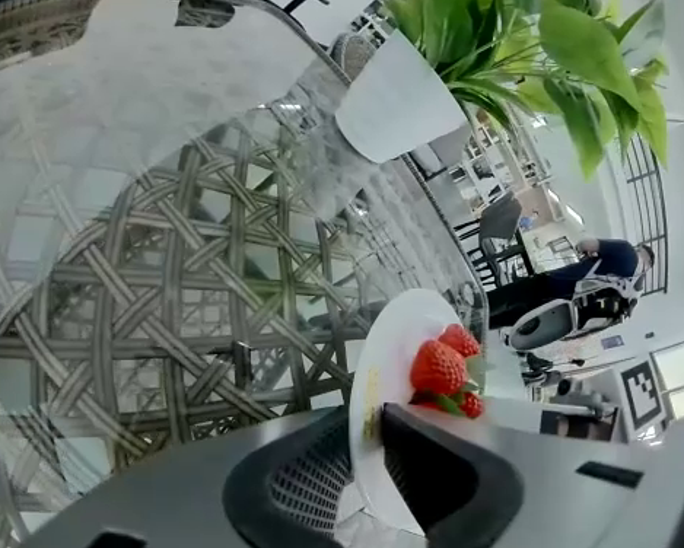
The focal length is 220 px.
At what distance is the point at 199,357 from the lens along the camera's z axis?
8.5 centimetres

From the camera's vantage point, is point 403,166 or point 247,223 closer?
point 247,223

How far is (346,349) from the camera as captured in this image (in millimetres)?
136

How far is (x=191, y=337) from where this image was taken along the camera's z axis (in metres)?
0.09

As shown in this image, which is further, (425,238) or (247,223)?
(425,238)

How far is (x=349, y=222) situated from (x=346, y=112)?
4.43 inches

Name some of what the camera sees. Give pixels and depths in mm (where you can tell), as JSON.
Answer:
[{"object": "strawberries", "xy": [442, 363], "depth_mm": 117}, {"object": "plate", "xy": [395, 351]}]

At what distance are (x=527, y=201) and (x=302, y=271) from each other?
4522 millimetres

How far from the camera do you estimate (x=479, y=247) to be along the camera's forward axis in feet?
5.33

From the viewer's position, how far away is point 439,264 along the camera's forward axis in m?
0.27

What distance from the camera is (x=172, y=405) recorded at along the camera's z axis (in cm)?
7.1

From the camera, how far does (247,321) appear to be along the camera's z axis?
0.10m

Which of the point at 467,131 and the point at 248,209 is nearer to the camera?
the point at 248,209

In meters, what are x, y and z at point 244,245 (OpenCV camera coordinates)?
(-0.053, -0.016, 0.117)

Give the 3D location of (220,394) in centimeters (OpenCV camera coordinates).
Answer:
(-5.5, 5.2, 8.4)

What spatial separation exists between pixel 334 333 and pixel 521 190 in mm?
4511

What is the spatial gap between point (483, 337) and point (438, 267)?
144 millimetres

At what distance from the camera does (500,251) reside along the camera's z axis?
1.45 meters
